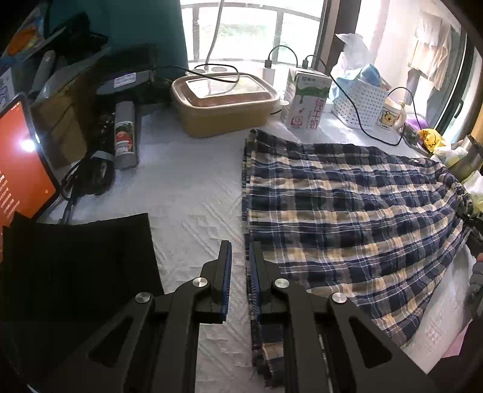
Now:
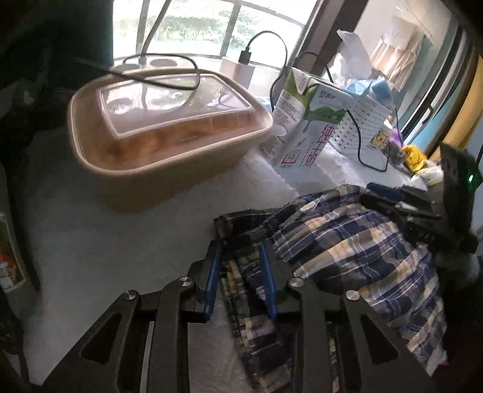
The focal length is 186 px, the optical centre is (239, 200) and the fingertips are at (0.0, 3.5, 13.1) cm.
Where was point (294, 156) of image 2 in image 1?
[299, 120]
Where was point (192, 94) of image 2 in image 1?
[234, 85]
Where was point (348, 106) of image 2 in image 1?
[330, 85]
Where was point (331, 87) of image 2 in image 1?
[309, 74]
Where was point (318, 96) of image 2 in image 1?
[301, 80]
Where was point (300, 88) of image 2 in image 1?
[293, 77]
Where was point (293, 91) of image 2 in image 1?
[290, 80]
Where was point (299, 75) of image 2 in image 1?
[292, 70]
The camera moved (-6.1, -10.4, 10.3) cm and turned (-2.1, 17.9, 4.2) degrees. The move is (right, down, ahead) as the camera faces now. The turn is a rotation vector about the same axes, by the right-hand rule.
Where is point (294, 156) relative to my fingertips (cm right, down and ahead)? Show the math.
Match in image 1: (299, 120)
Lens distortion: too large to triangulate
Depth: about 19.9 cm
Right of the camera: about 6.3 cm
Down from the camera: about -4.9 cm
Offset = (right, down, depth) - fingertips = (6.3, -4.9, 19.9) - (0.0, 3.5, 13.1) = (6.3, -8.4, 6.8) cm
Would the fingertips close on that exact spot? no
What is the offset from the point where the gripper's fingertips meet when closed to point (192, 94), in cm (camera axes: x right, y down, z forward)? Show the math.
Match in image 1: (234, 85)
Lens distortion: too large to triangulate
Depth: about 13.3 cm
Right of the camera: about -3.9 cm
Down from the camera: about -8.8 cm
Offset = (right, down, depth) - fingertips = (-3.9, -8.8, 13.3) - (0.0, 3.5, 13.1) = (-3.9, -12.3, 0.2) cm
Would the fingertips close on that exact spot? no
